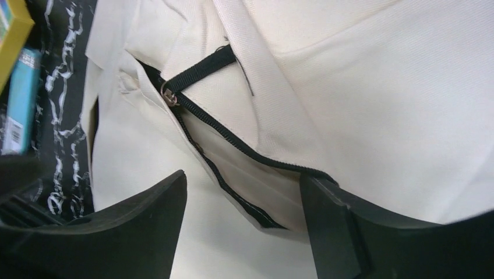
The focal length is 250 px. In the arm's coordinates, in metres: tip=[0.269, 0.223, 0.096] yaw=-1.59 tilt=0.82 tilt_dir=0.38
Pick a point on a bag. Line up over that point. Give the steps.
Bag: pixel (333, 89)
Going straight down, the gripper lands at: (250, 170)
Error right in the picture ~ 0.048 m
Error up in the picture ~ 0.049 m
Picture right, in the arm's axes = (cos(yaw), sin(yaw)) = (cos(-1.59), sin(-1.59)) = (-0.019, -1.000)
Picture up, in the arm's axes = (-sin(yaw), cos(yaw)) = (1.000, -0.019)
Move = error right * picture right + error up * picture up = 0.048 * (-0.019, -1.000) + 0.049 * (1.000, -0.019) = (0.048, -0.049) m
Goal = tip + move = (0.269, 0.223) + (0.048, -0.049) = (0.317, 0.174) m
Distance to move = sqrt(0.048**2 + (-0.049)**2) = 0.069 m
Lined up already (within 0.02 m)? 0.069 >= 0.02, so no
